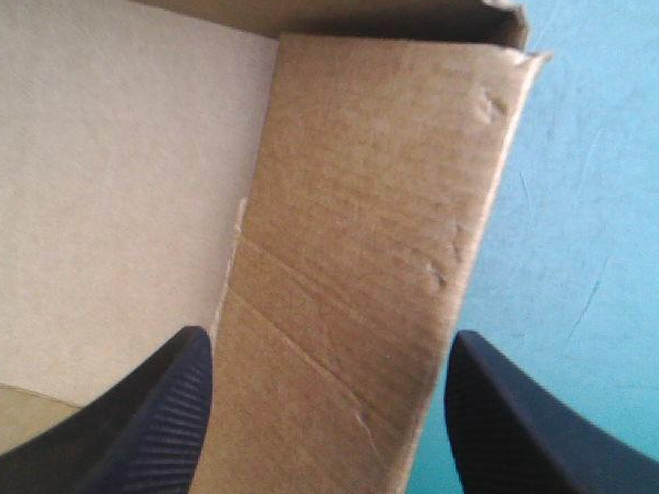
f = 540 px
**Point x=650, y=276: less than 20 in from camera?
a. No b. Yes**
b. Yes

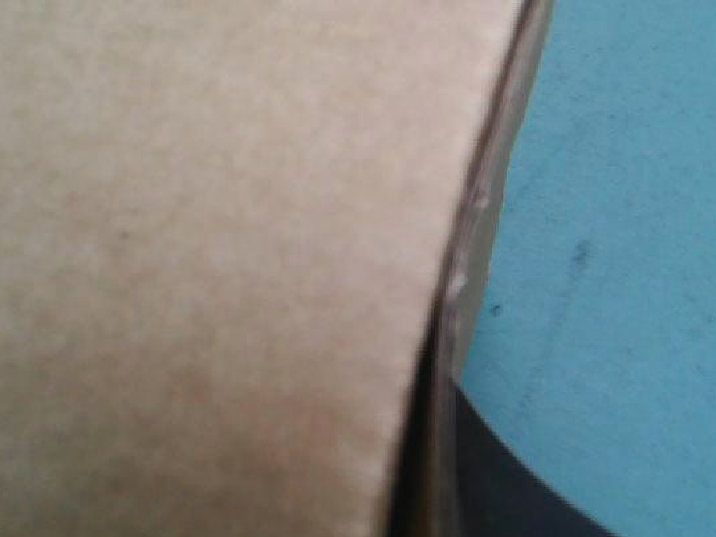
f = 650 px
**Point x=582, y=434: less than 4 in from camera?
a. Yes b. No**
b. No

